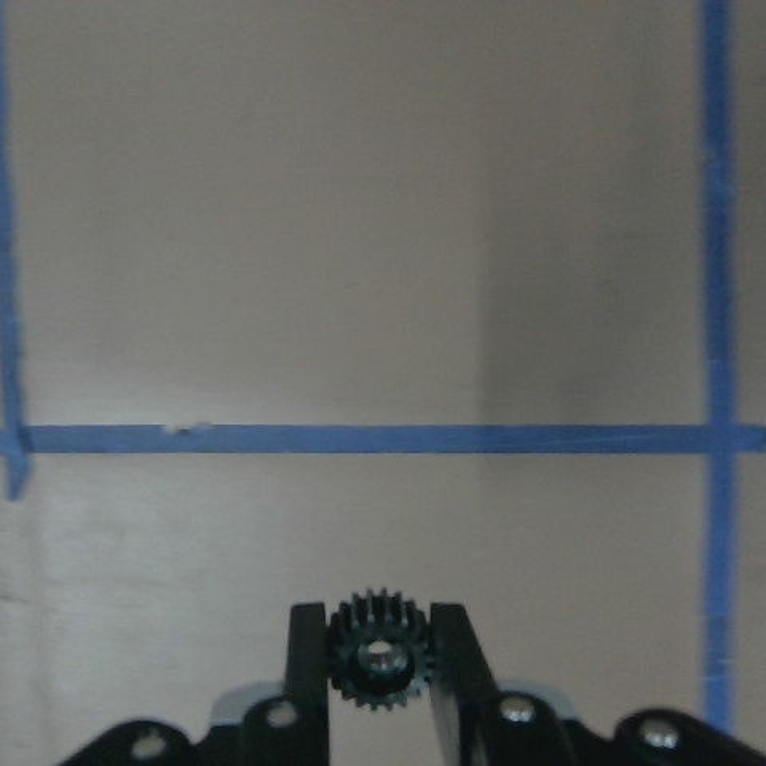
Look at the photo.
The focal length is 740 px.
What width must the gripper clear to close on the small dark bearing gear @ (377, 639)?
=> Roughly 1.8 cm.
